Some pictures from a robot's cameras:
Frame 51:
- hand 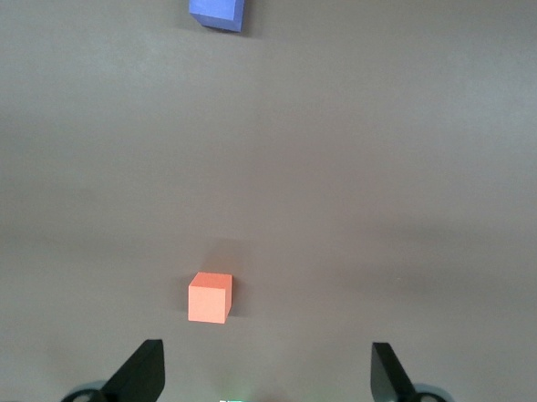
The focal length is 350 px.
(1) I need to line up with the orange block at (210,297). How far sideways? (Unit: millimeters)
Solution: Left 120 mm
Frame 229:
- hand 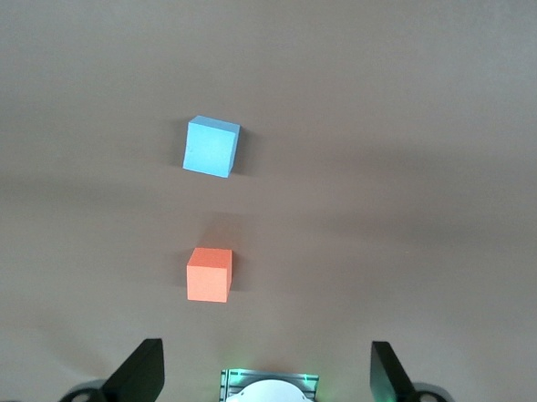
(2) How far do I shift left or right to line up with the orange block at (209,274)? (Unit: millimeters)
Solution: Left 115 mm
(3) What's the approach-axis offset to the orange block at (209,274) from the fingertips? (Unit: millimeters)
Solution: 370 mm
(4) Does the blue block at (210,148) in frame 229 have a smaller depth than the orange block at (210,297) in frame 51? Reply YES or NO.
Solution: YES
